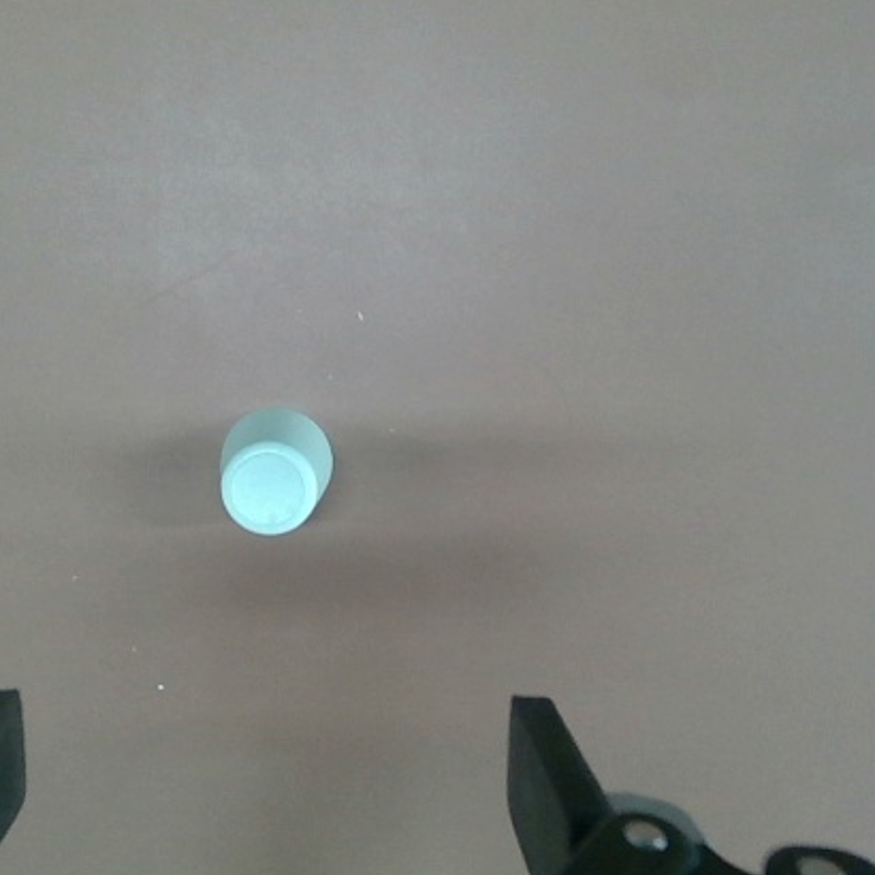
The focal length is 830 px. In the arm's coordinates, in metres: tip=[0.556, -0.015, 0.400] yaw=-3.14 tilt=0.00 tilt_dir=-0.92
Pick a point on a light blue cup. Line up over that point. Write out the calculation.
Light blue cup: pixel (274, 455)
Going straight down, the gripper lands at: (307, 452)
Gap right in the image ≈ -0.019 m
Gap up in the image ≈ 0.001 m
Image right, in the arm's axes = (cos(yaw), sin(yaw)) = (cos(-3.14), sin(-3.14)) = (-1.000, -0.002)
Image up, in the arm's axes = (-sin(yaw), cos(yaw)) = (0.002, -1.000)
Move = gap right × image right + gap up × image up = -0.019 × (-1.000, -0.002) + 0.001 × (0.002, -1.000) = (0.019, -0.001) m
Target = tip + move = (0.556, -0.015) + (0.019, -0.001) = (0.575, -0.016) m
Distance to move = √(0.019² + (-0.001)²) = 0.019 m
Already lined up (within 0.02 m)? 0.019 < 0.02, so yes
